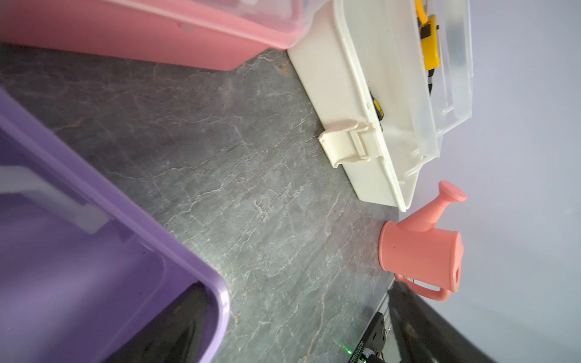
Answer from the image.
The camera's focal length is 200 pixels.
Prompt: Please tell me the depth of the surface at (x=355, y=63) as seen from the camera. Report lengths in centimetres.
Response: 17.9 cm

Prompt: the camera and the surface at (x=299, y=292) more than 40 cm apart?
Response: No

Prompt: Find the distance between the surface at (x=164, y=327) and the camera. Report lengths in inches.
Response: 2.6 in

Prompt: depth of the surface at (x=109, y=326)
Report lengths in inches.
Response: 4.8 in

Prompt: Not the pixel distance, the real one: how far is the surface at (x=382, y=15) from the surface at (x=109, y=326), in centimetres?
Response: 35.1 cm

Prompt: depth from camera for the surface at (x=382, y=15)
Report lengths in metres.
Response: 0.232 m

